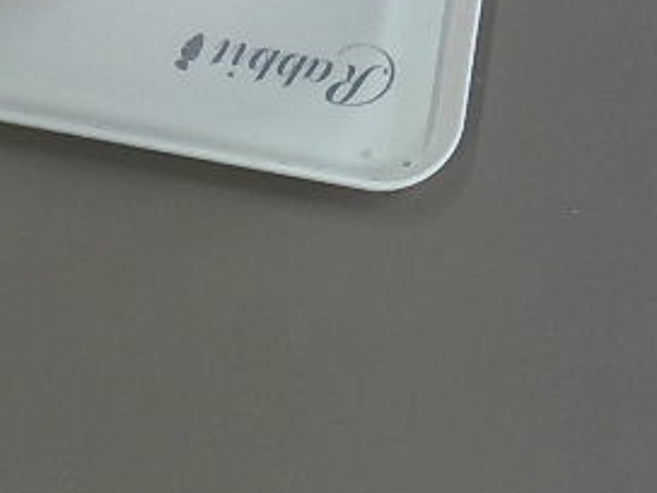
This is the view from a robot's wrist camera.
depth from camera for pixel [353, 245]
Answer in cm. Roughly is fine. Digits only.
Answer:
45
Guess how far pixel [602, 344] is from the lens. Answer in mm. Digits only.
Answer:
450
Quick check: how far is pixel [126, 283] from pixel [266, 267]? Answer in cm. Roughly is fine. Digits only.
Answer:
5
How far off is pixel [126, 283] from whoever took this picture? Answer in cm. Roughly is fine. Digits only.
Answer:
43
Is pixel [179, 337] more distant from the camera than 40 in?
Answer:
no
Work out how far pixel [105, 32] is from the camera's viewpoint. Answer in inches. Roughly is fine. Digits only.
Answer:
18
